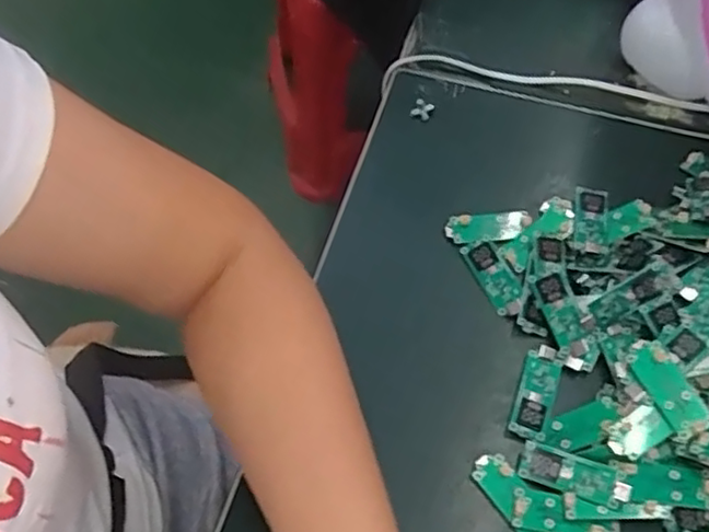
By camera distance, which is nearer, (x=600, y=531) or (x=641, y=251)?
(x=600, y=531)

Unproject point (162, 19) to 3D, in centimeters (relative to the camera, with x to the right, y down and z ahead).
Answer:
(-53.0, -68.1, 191.3)

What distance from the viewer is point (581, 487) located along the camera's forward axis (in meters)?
0.340

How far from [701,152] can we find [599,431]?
0.208 metres

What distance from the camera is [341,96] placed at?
1124 millimetres

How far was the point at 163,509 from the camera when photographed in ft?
1.507

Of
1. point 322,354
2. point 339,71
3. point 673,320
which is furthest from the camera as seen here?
point 339,71

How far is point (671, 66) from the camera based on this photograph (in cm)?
45.0

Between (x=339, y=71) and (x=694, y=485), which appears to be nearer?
(x=694, y=485)

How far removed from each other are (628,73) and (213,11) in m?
1.540

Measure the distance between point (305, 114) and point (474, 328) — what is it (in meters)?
0.895

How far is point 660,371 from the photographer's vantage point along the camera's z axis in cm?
35.0

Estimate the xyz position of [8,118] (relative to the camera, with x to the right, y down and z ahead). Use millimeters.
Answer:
(-124, -53, 248)

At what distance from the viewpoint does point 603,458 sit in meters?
0.343

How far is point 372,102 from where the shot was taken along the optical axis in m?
1.075

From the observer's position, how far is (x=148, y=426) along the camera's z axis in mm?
500

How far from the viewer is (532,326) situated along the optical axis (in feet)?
1.273

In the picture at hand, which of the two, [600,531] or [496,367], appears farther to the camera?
[496,367]

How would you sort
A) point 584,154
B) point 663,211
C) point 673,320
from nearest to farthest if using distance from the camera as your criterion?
point 673,320 → point 663,211 → point 584,154

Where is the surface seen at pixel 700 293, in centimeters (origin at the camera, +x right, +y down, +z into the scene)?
(18.6, 1.5, 37.1)

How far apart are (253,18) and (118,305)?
4.090ft

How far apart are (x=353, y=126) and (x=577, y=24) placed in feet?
2.176

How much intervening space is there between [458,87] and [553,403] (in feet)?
0.755
